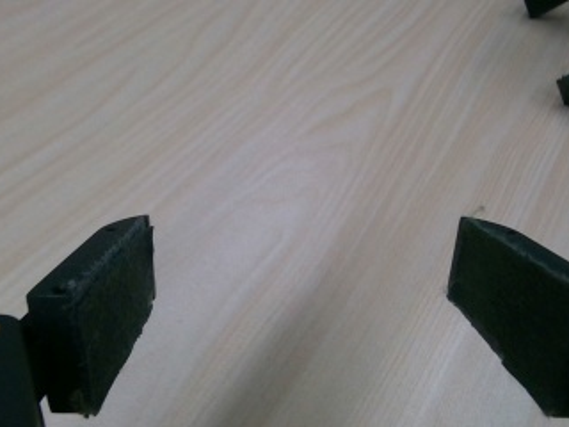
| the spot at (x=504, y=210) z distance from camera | 0.206 m |
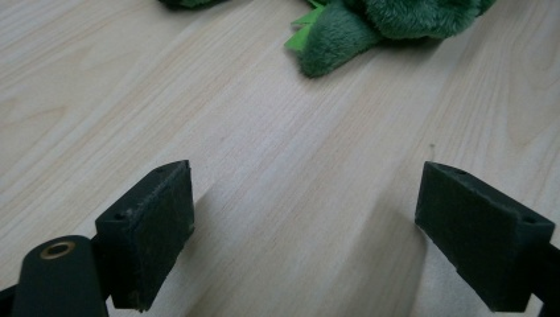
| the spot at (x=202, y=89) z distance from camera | 0.131 m |
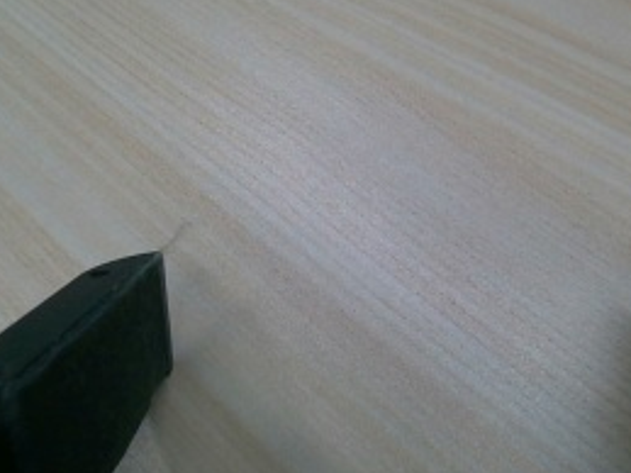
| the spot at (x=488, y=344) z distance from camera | 0.098 m |
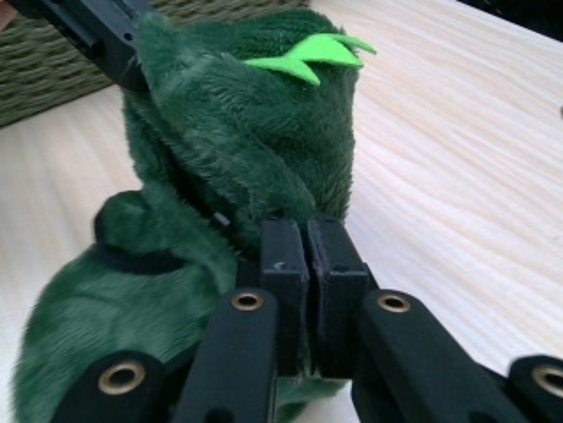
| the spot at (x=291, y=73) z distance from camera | 0.098 m |
